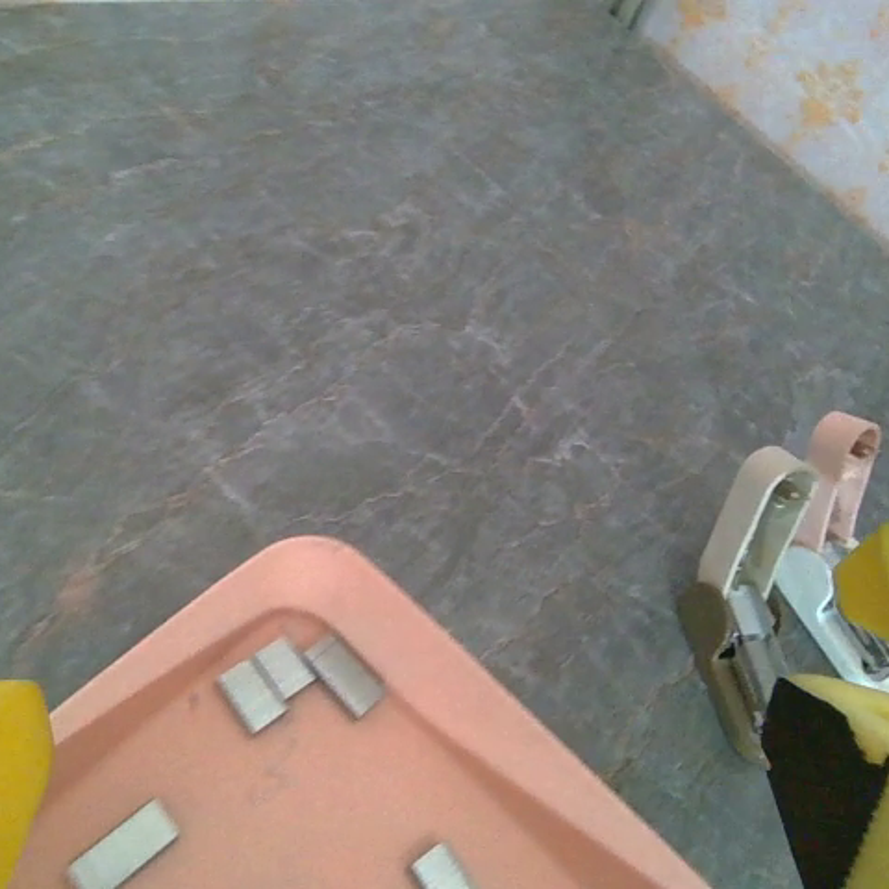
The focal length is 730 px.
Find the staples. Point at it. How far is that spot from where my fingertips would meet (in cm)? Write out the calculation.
Where the fingertips would meet: at (404, 715), depth: about 9.4 cm
Staples: at (284, 678), depth: about 22.6 cm
Forward = object depth - fingertip depth = 22.6 - 9.4 = 13.2 cm
Right of the fingertips: about -3.5 cm
Down from the fingertips: about 3.8 cm
Distance = sqrt(forward^2 + right^2 + down^2) = sqrt(13.2^2 + (-3.5)^2 + 3.8^2) = 14.2 cm
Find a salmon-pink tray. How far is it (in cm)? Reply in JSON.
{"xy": [349, 797], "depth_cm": 21.6}
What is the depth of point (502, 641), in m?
0.260
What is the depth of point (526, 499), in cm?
30.0
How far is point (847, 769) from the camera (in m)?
0.076
